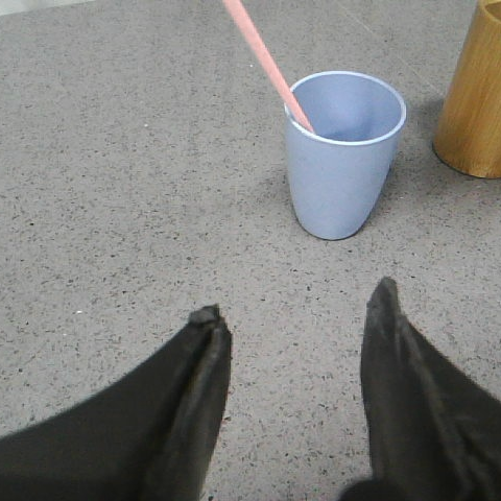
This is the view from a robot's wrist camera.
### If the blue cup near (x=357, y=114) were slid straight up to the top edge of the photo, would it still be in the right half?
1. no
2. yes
2

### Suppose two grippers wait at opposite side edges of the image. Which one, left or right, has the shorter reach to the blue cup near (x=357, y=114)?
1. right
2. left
1

